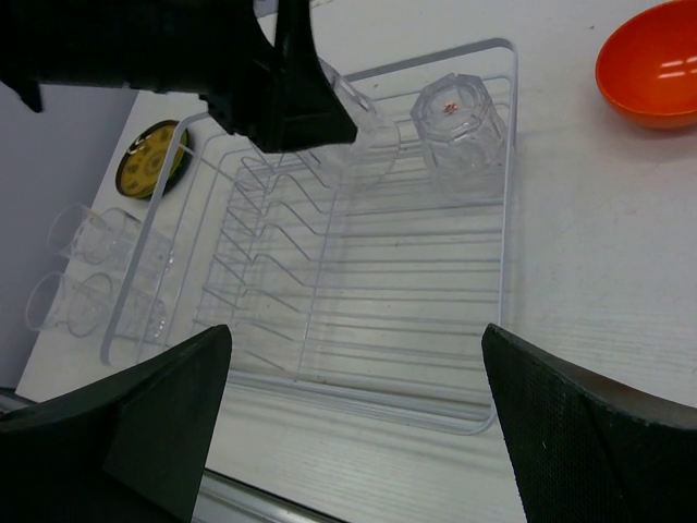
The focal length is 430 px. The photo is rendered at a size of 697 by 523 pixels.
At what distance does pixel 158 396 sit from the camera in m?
0.094

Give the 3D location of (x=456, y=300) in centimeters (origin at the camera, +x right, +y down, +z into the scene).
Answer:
(9.3, 3.0, 40.0)

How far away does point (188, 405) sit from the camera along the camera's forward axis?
11.1 centimetres

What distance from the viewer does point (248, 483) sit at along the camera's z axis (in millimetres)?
434

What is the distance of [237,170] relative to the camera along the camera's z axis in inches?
24.04

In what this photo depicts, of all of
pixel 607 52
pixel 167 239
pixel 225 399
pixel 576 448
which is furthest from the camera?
pixel 167 239

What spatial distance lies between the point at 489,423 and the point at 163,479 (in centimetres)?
29.9

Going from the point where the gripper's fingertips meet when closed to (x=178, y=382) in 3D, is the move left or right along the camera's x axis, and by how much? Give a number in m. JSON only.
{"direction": "left", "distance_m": 0.043}

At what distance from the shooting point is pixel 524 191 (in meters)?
0.407

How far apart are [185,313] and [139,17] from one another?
16.20 inches

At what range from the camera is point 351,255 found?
473 mm

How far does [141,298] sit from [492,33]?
0.580 meters

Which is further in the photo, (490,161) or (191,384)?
(490,161)

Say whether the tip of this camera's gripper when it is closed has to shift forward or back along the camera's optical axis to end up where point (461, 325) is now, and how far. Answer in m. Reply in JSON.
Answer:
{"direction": "forward", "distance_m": 0.240}

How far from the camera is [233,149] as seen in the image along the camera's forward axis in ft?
2.109

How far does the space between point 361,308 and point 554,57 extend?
331mm

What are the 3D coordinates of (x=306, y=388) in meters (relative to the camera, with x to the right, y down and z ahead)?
(-0.051, 0.120, 0.428)

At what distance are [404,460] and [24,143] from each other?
81.0cm

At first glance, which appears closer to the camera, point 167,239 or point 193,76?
point 193,76

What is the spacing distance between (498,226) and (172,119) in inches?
24.53

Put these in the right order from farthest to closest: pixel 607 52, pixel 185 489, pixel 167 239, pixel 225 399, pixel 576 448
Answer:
pixel 167 239, pixel 225 399, pixel 607 52, pixel 185 489, pixel 576 448

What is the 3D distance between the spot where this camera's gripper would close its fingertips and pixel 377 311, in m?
0.287

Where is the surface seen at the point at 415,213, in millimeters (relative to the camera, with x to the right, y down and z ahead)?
(61, -58, 454)

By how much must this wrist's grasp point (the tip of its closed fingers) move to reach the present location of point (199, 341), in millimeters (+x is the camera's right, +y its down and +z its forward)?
(-44, 3, -25)

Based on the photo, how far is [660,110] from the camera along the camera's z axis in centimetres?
35.8

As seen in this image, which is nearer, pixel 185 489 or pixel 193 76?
pixel 185 489

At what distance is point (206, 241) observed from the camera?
597mm
